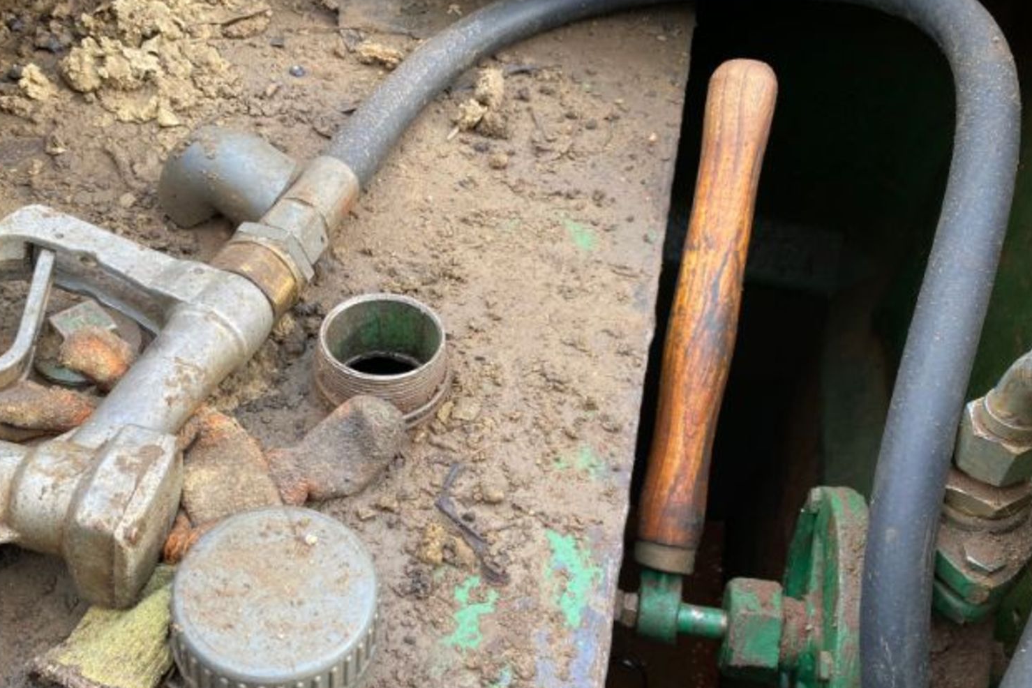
Input: What distance is the metal pipe elbow located at (224, 177) from the camera at in mm? No need to be exact.
Output: 892 mm.
Input: How far apart are the metal filler cap located at (275, 613) and the metal pipe elbow located at (224, 177) in real space, point to point in mm? No need to be exact.
Output: 289 mm.
Input: What distance is the metal filler cap located at (275, 613) from the camera at in mm? No need to be exact.
Output: 698 mm.
Input: Is the hex nut fitting located at (984, 559) less than 590 mm from the camera?
Output: No.
Input: Work out how far the green valve handwheel located at (790, 640) is from the camera's viewpoint. Use mm. No need to be exact.
Output: 809 mm.
Input: Find the depth of the surface at (1020, 485). Use mm. No need to be exact.
Output: 750 mm.
Input: Of the dried mud clump located at (162, 47) and the black rubber hose located at (932, 315), is the latter farther from the camera?
Output: No.
